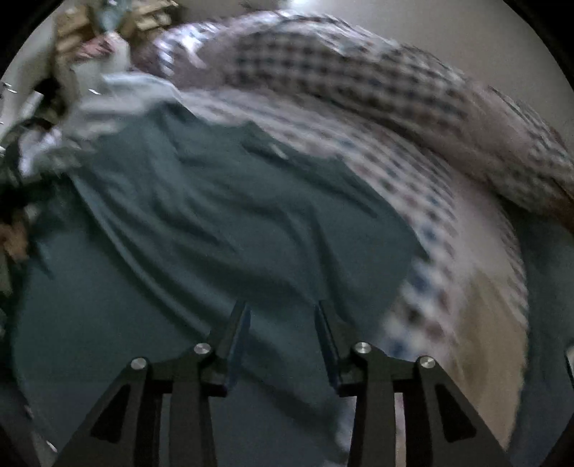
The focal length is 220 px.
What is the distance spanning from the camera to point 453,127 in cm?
35.1

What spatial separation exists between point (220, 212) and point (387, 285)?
8.51 inches

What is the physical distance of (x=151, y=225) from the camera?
0.744 feet

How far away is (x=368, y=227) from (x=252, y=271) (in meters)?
0.160

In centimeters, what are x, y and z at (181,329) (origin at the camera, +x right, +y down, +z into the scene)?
(-9.8, 7.6, 18.6)

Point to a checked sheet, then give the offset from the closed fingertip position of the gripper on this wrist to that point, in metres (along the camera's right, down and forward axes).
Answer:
(431, 201), offset (0.268, -0.124, 0.202)

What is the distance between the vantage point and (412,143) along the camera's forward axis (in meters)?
0.427

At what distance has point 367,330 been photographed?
0.213 m

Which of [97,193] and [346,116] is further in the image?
[346,116]

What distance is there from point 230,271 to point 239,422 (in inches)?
5.96

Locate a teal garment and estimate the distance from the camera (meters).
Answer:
(230,216), 0.253 meters

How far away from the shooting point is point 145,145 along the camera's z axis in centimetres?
26.6

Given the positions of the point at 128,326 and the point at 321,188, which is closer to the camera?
the point at 128,326

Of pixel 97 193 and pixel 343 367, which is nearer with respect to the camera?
pixel 343 367

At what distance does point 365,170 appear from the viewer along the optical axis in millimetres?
333

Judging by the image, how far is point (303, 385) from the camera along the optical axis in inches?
7.10

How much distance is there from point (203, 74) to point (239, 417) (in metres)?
0.759

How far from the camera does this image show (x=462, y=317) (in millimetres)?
225

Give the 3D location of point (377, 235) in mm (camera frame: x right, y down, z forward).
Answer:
(123, -19, 271)
